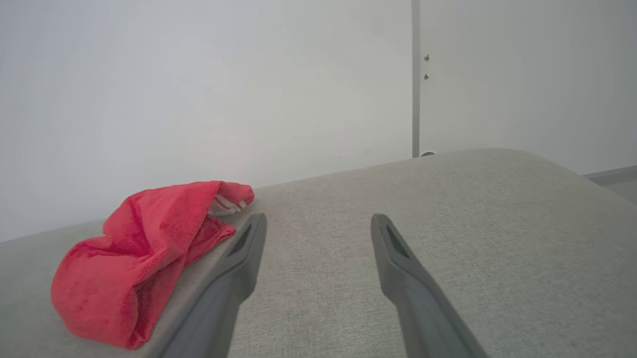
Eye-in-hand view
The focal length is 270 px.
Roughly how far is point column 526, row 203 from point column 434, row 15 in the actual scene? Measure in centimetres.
Point column 434, row 15 lies at a distance from point column 526, row 203 of about 43.0 cm.

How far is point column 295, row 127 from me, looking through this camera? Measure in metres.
Point column 295, row 127 sits 0.547 m from the camera.

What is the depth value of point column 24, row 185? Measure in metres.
Seen from the camera, point column 24, row 185 lies at a depth of 0.570 m.

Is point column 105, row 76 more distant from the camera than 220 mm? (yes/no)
Yes.

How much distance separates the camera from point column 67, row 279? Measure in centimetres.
Point column 67, row 279 is at a depth of 22.5 cm.

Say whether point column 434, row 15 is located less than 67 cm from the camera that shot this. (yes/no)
Yes.

